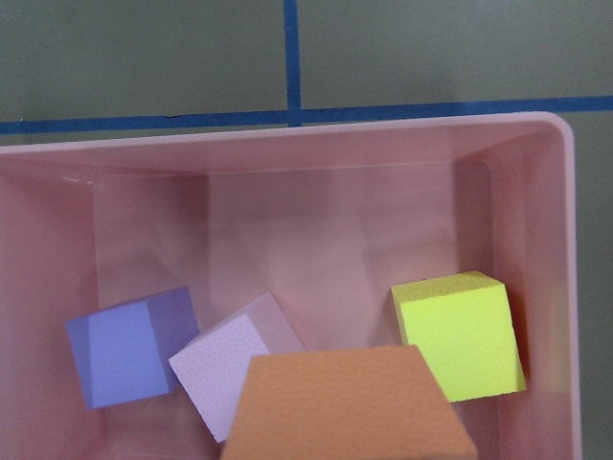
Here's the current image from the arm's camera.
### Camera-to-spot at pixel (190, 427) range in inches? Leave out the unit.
13.5

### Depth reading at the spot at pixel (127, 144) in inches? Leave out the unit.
9.1

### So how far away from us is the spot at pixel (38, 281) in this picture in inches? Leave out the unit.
11.5

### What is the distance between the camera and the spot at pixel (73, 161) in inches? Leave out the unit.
10.6

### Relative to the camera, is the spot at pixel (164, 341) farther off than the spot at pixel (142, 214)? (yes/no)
no

